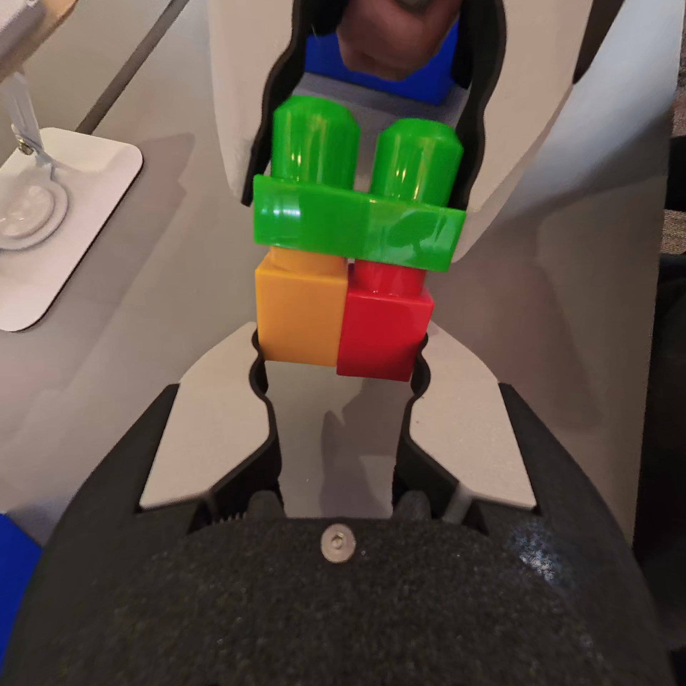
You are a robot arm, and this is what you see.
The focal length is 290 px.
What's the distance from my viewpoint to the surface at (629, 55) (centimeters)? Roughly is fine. It's 28 cm away.
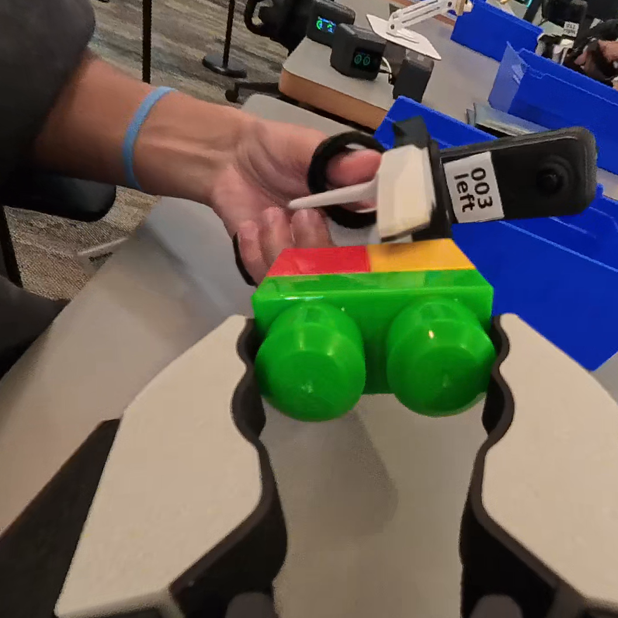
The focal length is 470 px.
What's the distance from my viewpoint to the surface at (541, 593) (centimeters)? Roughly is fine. It's 6 cm away.
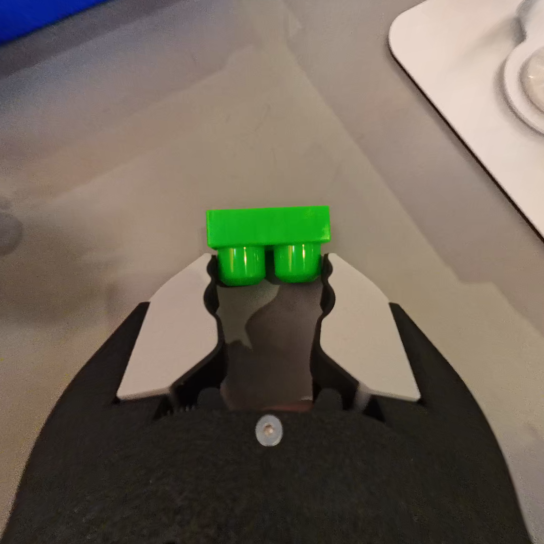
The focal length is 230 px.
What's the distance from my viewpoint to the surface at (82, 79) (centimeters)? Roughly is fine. It's 16 cm away.
